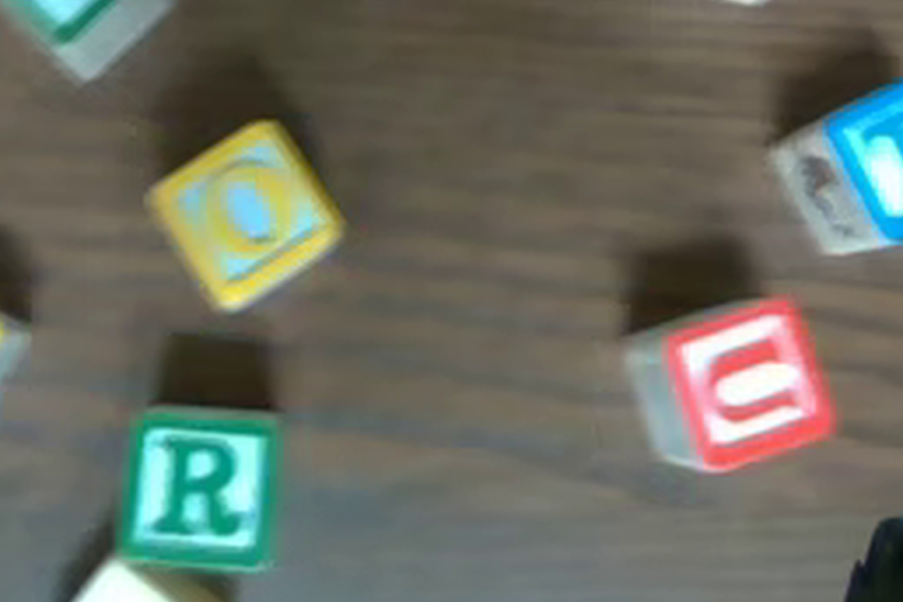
breadth of the wooden block at pixel column 246, row 215: 3.1 centimeters
